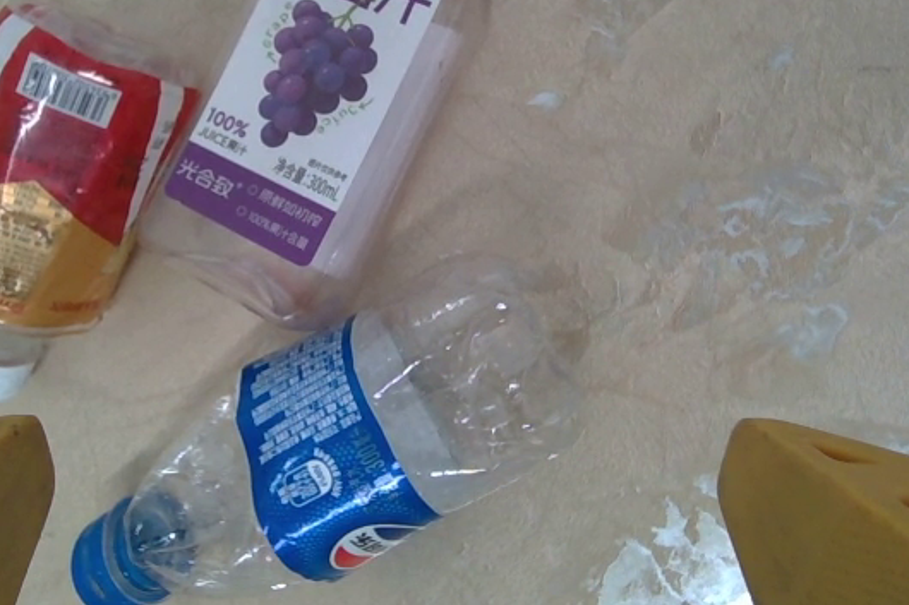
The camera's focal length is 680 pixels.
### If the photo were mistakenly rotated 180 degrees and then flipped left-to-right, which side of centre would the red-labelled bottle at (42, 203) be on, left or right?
Left.

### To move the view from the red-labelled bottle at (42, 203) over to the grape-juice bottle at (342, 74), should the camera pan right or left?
Right.

